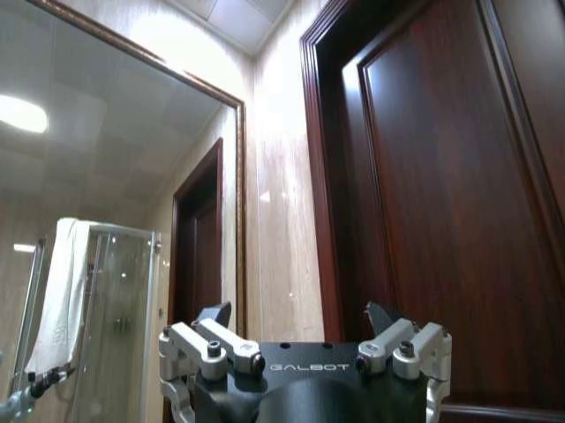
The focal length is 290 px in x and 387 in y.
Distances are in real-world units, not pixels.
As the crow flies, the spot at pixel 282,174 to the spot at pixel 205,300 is 25.7 inches.
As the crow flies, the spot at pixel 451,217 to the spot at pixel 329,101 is 22.8 inches.
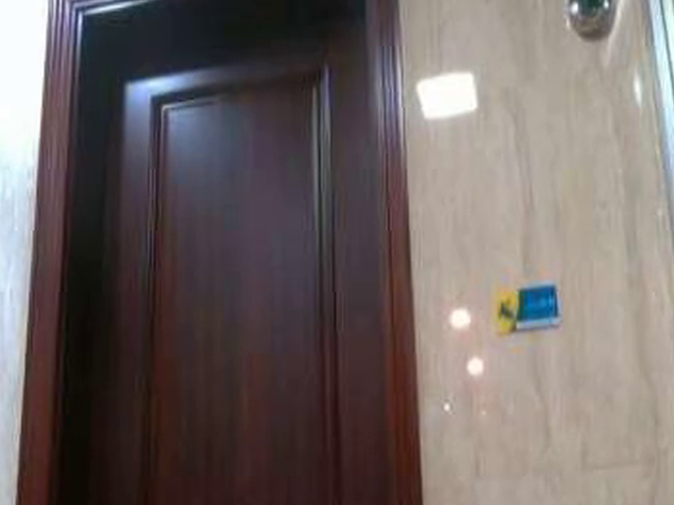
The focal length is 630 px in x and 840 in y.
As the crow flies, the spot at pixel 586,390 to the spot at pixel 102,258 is 41.4 inches.
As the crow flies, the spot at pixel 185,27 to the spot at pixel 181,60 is 2.4 inches.
